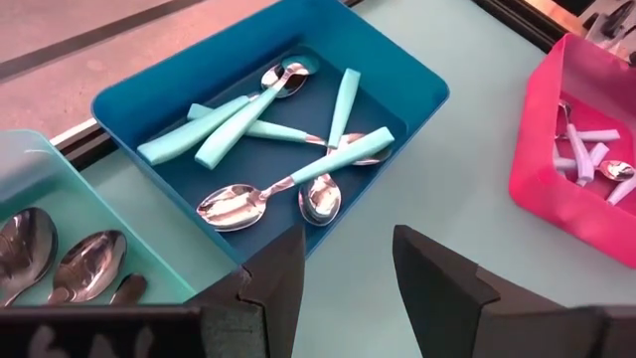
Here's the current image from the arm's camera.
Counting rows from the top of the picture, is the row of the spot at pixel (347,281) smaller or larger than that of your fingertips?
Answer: The row number is larger for the spot at pixel (347,281).
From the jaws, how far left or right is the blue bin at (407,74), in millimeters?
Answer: Just about 79mm to the right.
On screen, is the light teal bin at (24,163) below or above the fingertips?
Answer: In the image, the light teal bin at (24,163) is above the fingertips.
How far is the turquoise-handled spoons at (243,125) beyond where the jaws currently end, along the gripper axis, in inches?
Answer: Roughly 7.7in.
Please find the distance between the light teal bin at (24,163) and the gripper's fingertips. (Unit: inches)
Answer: Distance is 9.6in.
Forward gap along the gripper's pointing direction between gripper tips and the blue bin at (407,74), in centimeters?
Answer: Roughly 25.5cm.
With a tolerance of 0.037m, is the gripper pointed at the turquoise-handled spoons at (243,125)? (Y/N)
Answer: N
